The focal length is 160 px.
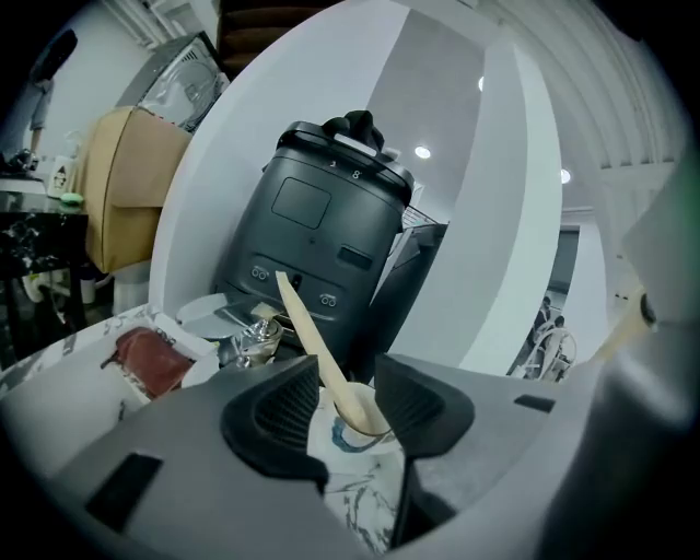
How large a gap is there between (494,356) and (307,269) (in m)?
0.52

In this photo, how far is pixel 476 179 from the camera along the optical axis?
0.37 m

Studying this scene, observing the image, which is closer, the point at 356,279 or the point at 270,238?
the point at 270,238

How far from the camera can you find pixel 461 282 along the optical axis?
0.33 meters

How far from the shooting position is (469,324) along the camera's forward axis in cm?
26.4

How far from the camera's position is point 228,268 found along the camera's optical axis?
0.49m

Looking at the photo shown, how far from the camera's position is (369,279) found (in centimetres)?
55.9

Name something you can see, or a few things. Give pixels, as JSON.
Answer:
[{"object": "toothbrush", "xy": [304, 326]}]

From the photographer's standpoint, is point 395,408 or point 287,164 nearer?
point 395,408

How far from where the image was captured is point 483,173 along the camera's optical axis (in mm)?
337

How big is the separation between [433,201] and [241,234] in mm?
6745

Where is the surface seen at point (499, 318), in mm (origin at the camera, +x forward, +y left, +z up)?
(237, -277, -76)

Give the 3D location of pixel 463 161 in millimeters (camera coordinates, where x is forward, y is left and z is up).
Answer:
(3606, -3306, 3368)

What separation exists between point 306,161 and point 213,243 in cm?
49.6

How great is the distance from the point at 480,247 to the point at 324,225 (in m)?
0.41

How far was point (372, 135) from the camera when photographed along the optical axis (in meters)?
0.52

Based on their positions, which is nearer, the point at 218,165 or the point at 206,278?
the point at 218,165

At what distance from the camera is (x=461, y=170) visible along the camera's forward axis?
3920mm
